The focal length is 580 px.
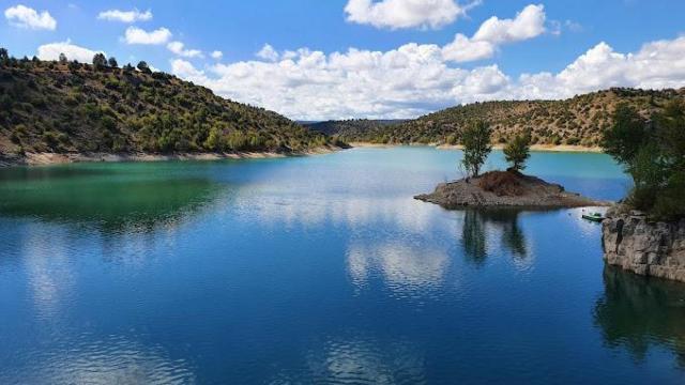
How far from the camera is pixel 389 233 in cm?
7588

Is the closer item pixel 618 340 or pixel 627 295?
pixel 618 340

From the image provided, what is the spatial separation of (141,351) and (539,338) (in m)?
26.2

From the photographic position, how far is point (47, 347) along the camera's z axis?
3756 centimetres

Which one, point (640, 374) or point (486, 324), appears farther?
point (486, 324)

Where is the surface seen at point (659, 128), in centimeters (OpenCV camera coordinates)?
(3860, -775, 7112)

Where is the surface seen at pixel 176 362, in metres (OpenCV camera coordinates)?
(-10.01, 10.20, 35.16)

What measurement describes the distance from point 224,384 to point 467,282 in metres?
27.6

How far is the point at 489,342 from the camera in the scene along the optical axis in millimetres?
38656

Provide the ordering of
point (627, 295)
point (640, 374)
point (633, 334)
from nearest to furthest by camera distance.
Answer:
point (640, 374)
point (633, 334)
point (627, 295)

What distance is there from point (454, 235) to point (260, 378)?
154 ft

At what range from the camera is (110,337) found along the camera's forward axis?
39.0 m

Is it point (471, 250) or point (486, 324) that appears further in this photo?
point (471, 250)

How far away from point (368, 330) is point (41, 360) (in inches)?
817

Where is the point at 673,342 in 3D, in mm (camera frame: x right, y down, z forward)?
(22462, 10197, 39656)

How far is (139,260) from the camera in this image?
5991cm

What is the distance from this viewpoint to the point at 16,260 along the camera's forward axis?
5947cm

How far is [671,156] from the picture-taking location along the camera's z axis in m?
60.3

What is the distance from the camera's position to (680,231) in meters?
52.9

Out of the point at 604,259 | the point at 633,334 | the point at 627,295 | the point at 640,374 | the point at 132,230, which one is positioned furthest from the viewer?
the point at 132,230

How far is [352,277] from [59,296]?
2503cm

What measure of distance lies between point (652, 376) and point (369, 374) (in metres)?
16.6

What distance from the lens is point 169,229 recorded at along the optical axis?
76500 millimetres
